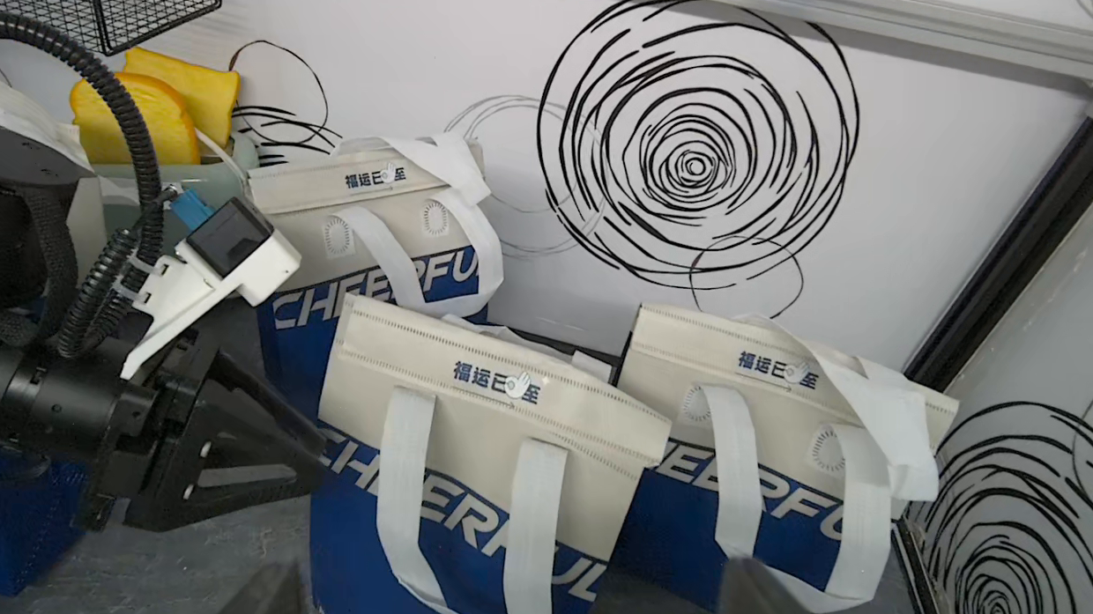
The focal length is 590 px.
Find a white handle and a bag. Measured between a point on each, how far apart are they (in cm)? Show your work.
White handle: at (539, 478), depth ≈ 30.5 cm
Bag: at (491, 453), depth ≈ 31.5 cm
Difference across the image ≈ 2.7 cm
Depth difference = 31.5 - 30.5 = 1.0 cm
Straight-line distance = √(difference across the image² + depth difference²) = √(2.7² + 1.0²) = 2.9 cm
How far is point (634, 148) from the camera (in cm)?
63.1
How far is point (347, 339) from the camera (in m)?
0.323
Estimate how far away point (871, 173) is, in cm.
58.9
